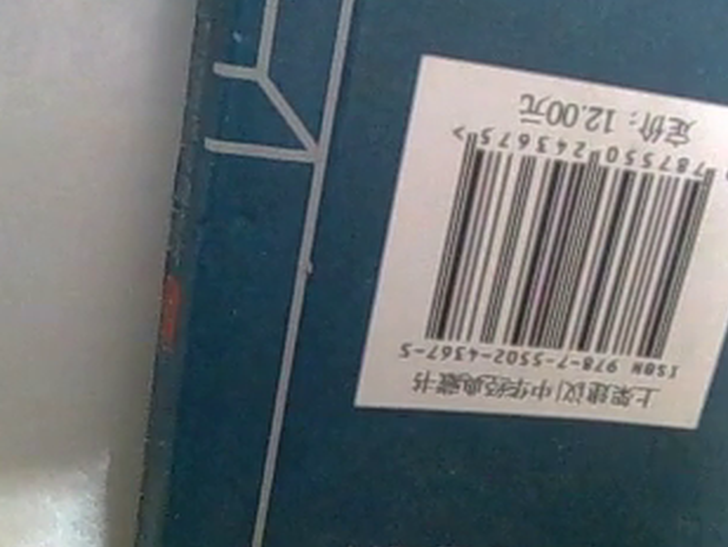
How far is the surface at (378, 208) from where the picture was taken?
around 7.1 centimeters
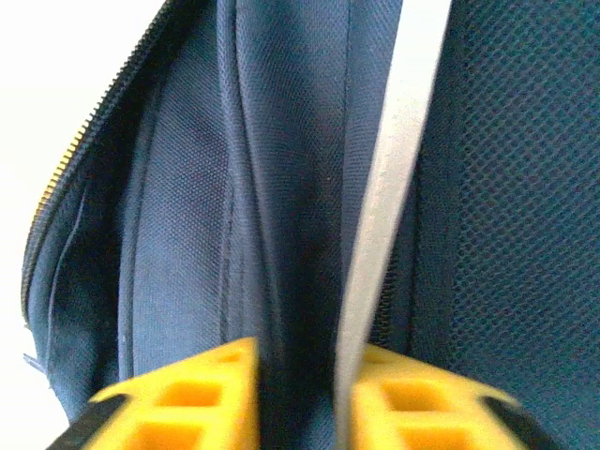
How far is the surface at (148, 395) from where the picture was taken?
around 6.4 centimeters
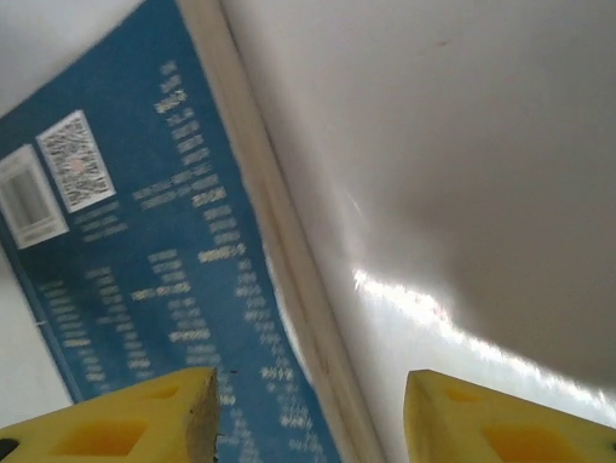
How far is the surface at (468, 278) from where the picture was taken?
around 9.9 centimeters
